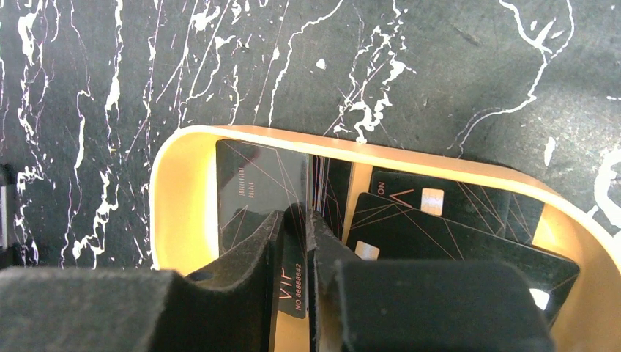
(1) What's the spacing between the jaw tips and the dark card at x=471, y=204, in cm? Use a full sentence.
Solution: The gap between the jaw tips and the dark card at x=471, y=204 is about 7.6 cm.
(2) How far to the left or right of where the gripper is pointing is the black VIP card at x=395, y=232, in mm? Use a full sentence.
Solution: The horizontal offset in the image from the tool tip to the black VIP card at x=395, y=232 is 45 mm right.
